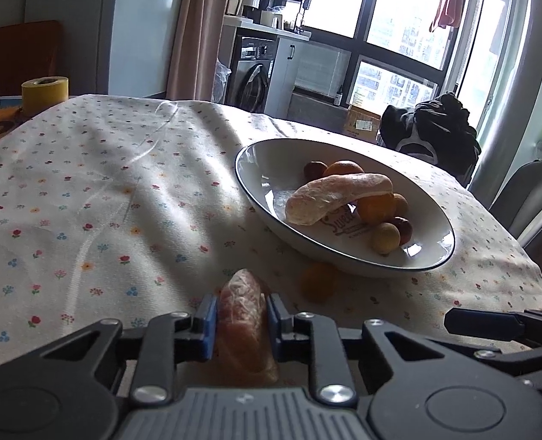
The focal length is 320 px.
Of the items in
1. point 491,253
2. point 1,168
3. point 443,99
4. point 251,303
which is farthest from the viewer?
point 443,99

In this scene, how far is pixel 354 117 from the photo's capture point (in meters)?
2.369

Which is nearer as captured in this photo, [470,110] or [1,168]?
[1,168]

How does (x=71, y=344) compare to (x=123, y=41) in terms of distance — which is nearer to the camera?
(x=71, y=344)

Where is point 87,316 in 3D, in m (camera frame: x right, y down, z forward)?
(-0.100, 0.053, 0.147)

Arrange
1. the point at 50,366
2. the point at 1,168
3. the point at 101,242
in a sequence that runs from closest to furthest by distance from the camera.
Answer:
the point at 50,366 < the point at 101,242 < the point at 1,168

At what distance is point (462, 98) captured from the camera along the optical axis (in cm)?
176.3

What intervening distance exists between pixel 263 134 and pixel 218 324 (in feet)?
1.202

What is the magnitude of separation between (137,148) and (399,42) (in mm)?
2733

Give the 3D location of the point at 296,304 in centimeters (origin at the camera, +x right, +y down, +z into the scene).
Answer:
(1.7, 5.3, 19.5)

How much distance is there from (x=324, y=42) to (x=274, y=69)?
0.806 metres

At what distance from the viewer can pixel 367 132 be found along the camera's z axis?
2.351 metres

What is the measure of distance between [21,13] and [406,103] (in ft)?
9.205

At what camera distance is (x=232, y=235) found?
9.25 inches

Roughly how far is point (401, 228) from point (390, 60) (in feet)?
8.799

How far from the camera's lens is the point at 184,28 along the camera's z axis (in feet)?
3.327

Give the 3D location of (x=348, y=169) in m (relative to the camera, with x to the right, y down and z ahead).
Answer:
(0.074, -0.047, 0.294)

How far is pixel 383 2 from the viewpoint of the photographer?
212.9 centimetres

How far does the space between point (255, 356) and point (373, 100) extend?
2.906 m

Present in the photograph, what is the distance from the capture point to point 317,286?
0.197 m

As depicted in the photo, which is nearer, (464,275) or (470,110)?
(464,275)

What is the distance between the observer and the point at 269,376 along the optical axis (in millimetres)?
115

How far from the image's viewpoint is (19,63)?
2.237 ft
